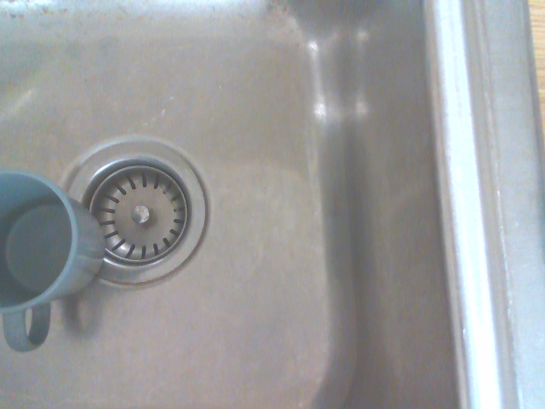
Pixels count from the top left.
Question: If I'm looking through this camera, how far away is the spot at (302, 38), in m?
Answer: About 0.397 meters from the camera.

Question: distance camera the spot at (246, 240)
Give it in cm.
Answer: Maybe 38.4 centimeters.

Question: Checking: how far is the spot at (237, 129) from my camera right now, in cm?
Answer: Roughly 39.3 centimeters from the viewpoint.

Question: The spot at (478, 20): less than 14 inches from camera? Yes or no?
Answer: Yes

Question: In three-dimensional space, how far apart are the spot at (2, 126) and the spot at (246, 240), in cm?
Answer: They're about 20.1 centimeters apart.

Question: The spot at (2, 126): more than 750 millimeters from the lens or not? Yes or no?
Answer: No

